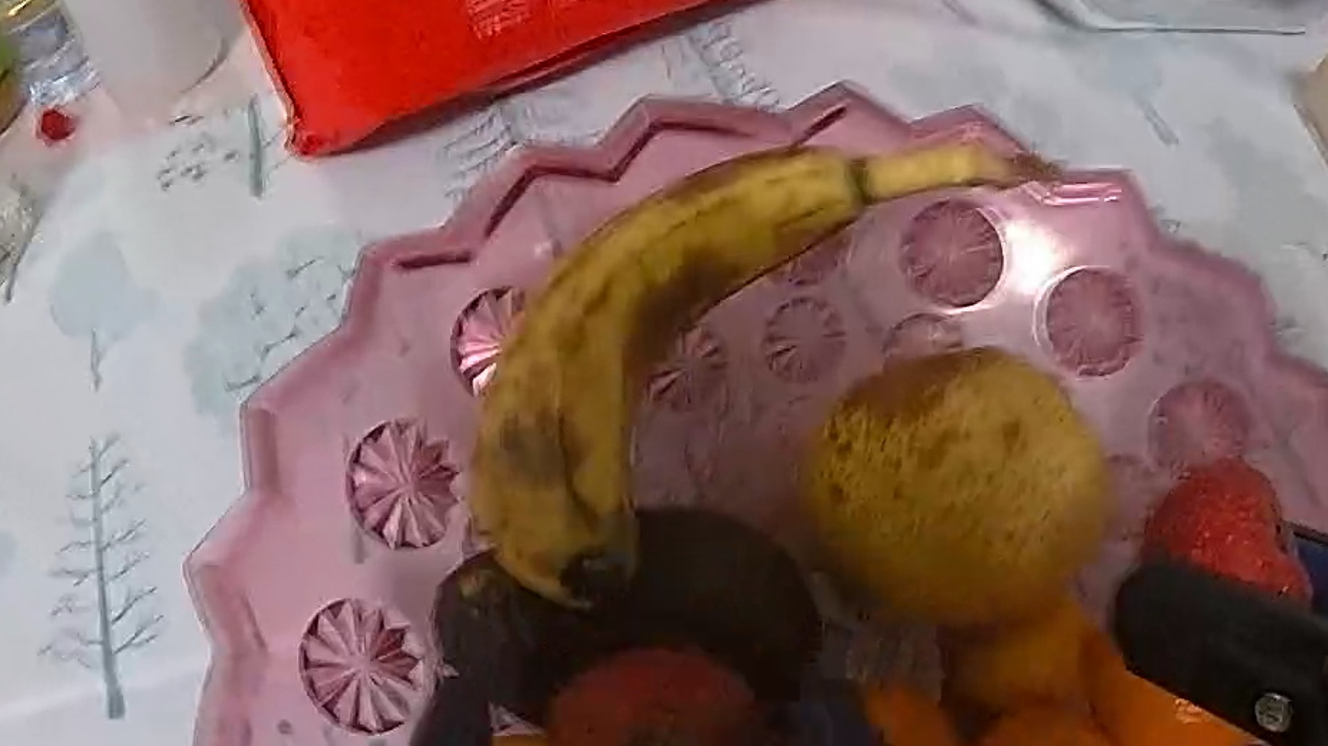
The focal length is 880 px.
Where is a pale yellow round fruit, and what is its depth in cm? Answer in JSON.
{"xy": [954, 482], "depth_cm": 16.5}
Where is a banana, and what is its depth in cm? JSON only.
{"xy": [651, 268], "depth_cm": 18.3}
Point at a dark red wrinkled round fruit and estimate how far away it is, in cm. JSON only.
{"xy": [651, 735], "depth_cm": 10.0}
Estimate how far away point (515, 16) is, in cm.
27.5
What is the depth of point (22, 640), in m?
0.222
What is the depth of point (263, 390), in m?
0.176
